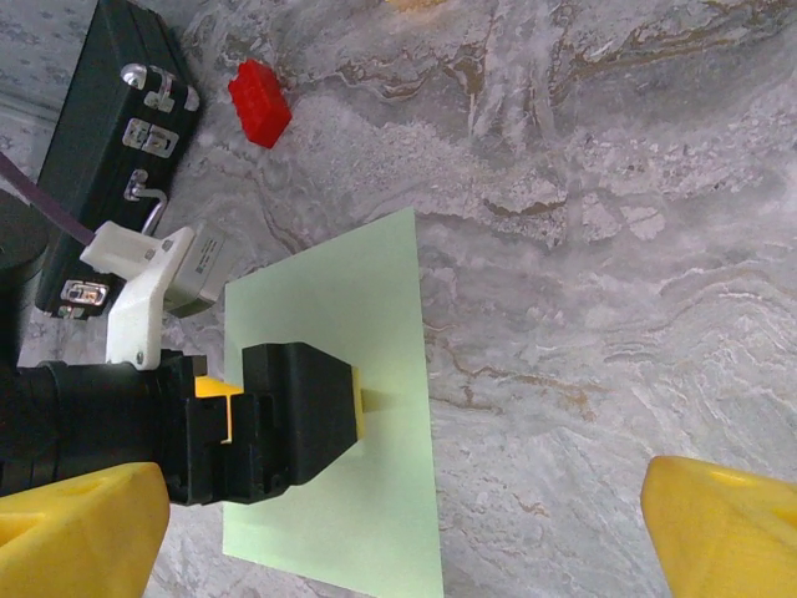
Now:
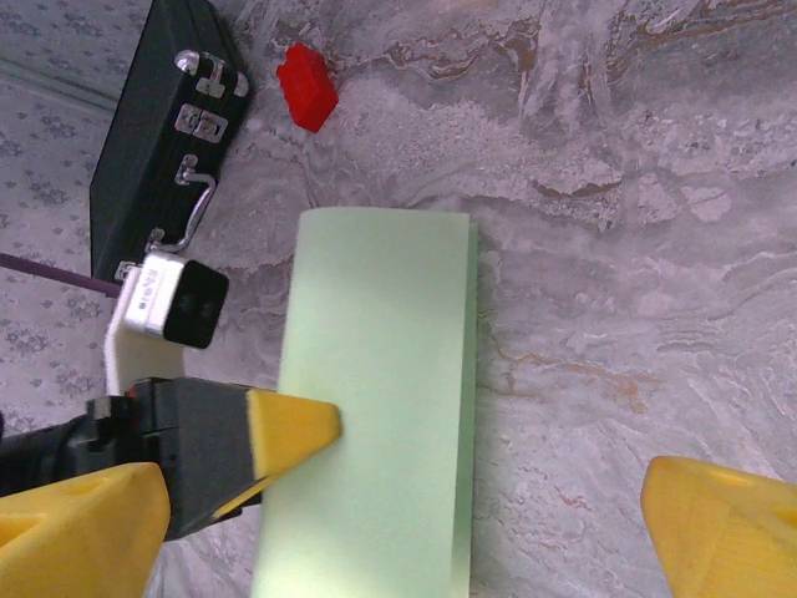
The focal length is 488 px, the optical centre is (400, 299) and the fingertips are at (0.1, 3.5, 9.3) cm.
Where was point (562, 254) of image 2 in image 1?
[513, 270]
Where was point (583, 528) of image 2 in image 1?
[541, 534]
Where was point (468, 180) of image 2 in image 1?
[422, 197]
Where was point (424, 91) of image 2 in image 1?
[376, 110]
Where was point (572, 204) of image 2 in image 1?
[521, 222]
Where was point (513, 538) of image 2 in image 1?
[476, 547]
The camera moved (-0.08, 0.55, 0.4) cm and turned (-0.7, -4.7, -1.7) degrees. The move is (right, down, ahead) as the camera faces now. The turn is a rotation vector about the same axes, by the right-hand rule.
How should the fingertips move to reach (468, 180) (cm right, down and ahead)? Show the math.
Same point in image 1: (422, 197)
Lens distortion: small, but the parallax is too slight for a reliable depth
Depth ≈ 24.8 cm
Right of the camera = (x - centre x) · depth / focal length = (468 - 400) · 24.8 / 488 = 3.5 cm
Down from the camera = (y - centre y) · depth / focal length = (180 - 299) · 24.8 / 488 = -6.0 cm
From the fingertips = (right, down, depth) - fingertips = (3.5, -6.0, 24.8) - (0.1, 3.5, 9.3) = (3.4, -9.5, 15.5) cm
Between the fingers? no
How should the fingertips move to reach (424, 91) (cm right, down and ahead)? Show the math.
Same point in image 1: (376, 110)
Lens distortion: small
With the camera's turn undone = (376, 110) rotated by (0.7, 4.7, 1.7) degrees = (422, 103)
Disparity in y = 103 - 91 = 12 px
Pixels from centre = 103 - 299 = -196 px
Depth = (focal length · move down - pixels from centre · move ahead) / disparity = (488 · 0.55 - (-196) · 0.4) / 12 = (268.4 - (-78.4)) / 12 = 346.8 / 12 = 28.9 cm
Right of the camera = (x - centre x) · depth / focal length = (424 - 400) · 28.9 / 488 = 1.4 cm
Down from the camera = (y - centre y) · depth / focal length = (91 - 299) · 28.9 / 488 = -12.3 cm
From the fingertips = (right, down, depth) - fingertips = (1.4, -12.3, 28.9) - (0.1, 3.5, 9.3) = (1.3, -15.8, 19.6) cm
Between the fingers? no
